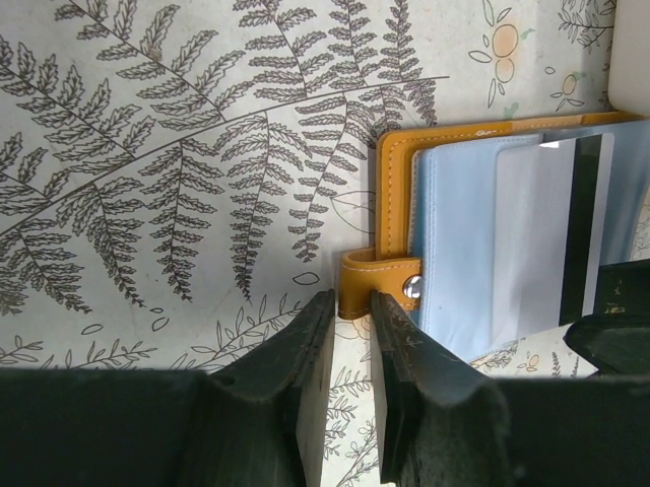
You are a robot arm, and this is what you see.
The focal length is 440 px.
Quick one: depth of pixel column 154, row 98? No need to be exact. approximately 11 cm
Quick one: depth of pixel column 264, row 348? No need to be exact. approximately 9 cm
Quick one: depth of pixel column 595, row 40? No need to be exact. approximately 17 cm
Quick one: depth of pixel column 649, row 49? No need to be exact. approximately 16 cm
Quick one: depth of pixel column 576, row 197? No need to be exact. approximately 17 cm
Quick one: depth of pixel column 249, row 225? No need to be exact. approximately 13 cm
